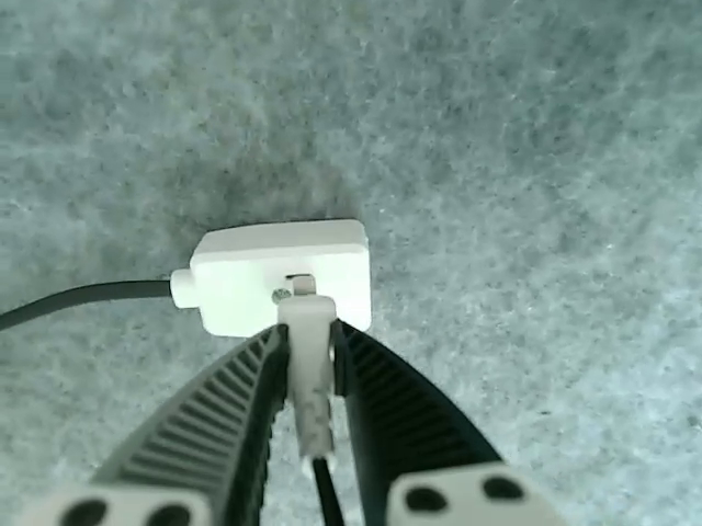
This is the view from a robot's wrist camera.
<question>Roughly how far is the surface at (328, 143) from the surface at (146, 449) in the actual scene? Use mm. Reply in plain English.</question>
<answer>About 112 millimetres.</answer>
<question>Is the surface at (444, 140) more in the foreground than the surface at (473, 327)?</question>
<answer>Yes.</answer>
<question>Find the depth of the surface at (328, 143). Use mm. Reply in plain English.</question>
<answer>It's 167 millimetres away.</answer>
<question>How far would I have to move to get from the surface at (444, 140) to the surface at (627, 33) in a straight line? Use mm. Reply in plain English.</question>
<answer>About 63 millimetres, straight-line.</answer>
